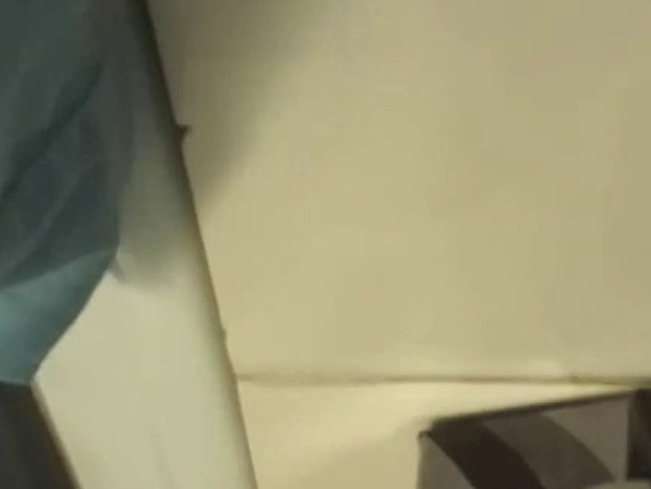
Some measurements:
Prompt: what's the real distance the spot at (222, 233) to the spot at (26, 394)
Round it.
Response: Close to 7 centimetres.

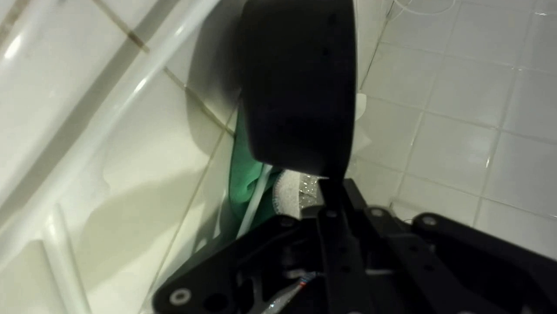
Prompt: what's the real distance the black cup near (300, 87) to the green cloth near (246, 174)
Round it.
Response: Close to 11 centimetres.

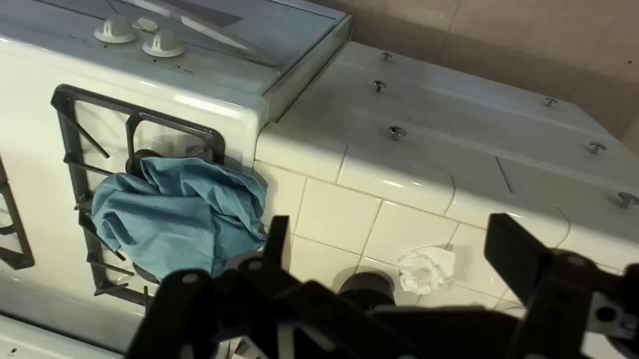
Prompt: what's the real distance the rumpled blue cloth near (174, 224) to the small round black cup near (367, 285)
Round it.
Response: Close to 31 centimetres.

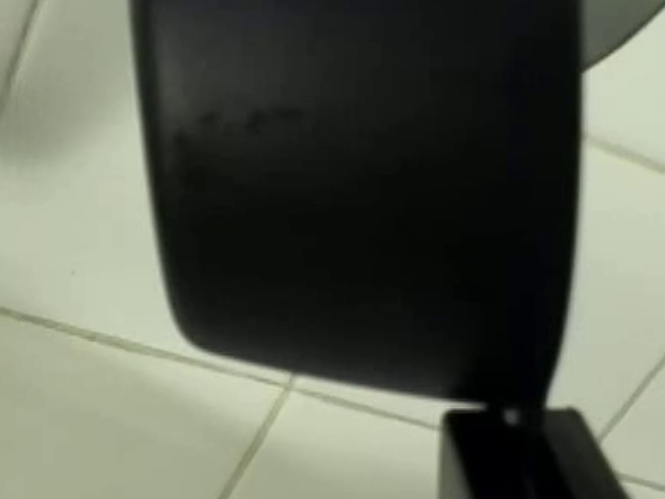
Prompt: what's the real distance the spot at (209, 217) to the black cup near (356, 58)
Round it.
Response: Close to 2 centimetres.

